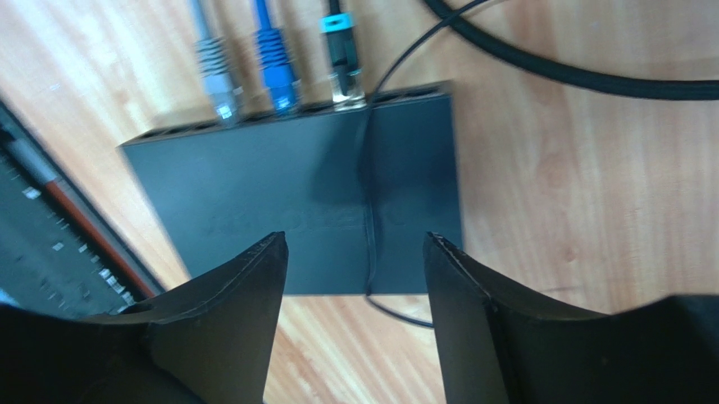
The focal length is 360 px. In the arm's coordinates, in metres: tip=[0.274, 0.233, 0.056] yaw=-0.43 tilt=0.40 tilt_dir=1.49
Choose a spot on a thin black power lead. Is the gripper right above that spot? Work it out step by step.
Thin black power lead: at (363, 139)
Going straight down, the gripper lands at: (360, 217)
Error right in the picture: about 0.002 m
Error up in the picture: about 0.038 m
Picture right, in the arm's axes = (cos(yaw), sin(yaw)) = (cos(-0.43), sin(-0.43)) = (0.909, -0.417)
Picture up, in the arm's axes = (-sin(yaw), cos(yaw)) = (0.417, 0.909)
Move = error right * picture right + error up * picture up = 0.002 * (0.909, -0.417) + 0.038 * (0.417, 0.909) = (0.018, 0.034) m
New position = tip + move = (0.274, 0.233) + (0.018, 0.034) = (0.292, 0.267) m
Length of the move = sqrt(0.018^2 + 0.034^2) = 0.038 m
Lined up (within 0.02 m)? 0.038 >= 0.02, so no
